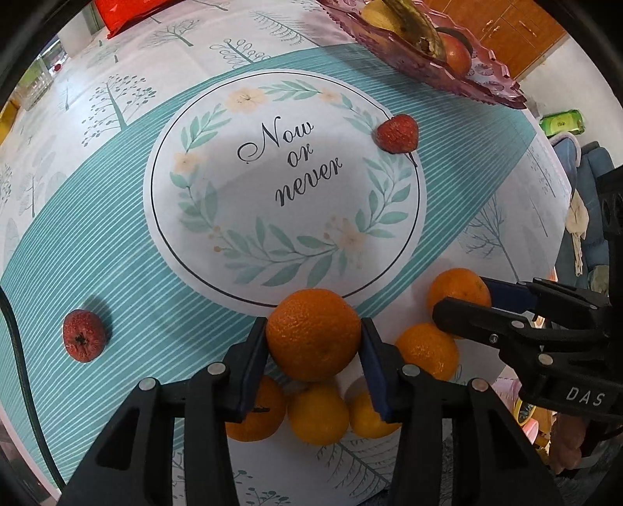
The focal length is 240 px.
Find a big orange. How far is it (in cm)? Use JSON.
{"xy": [312, 331], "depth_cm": 9.4}
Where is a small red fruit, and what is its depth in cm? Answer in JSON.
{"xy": [396, 136], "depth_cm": 13.6}
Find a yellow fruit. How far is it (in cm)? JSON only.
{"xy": [316, 412], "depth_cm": 10.0}
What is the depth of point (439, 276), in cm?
13.2
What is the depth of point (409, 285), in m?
0.146
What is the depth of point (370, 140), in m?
0.159
